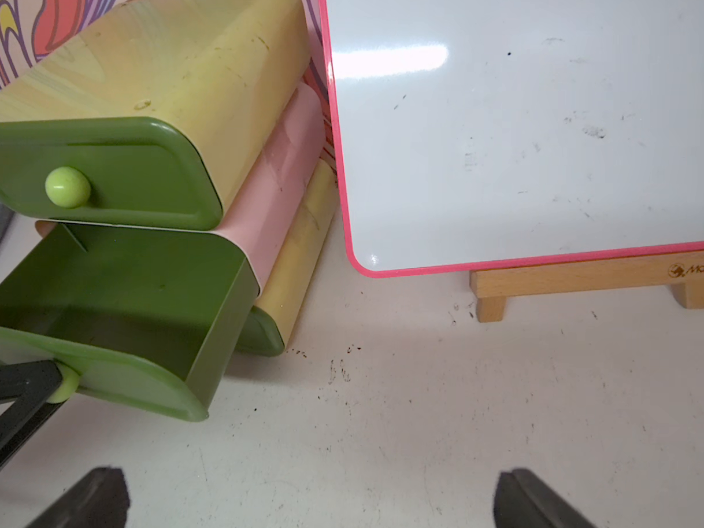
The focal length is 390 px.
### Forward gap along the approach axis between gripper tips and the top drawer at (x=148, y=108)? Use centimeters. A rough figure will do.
Still 16 centimeters.

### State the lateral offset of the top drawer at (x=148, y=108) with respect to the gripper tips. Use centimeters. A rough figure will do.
Best guess: 9 centimeters left.

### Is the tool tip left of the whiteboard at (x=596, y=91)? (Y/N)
Y

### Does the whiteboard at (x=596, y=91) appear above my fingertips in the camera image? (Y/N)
Y.

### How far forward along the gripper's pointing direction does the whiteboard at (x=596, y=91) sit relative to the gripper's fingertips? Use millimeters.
About 237 millimeters, forward only.

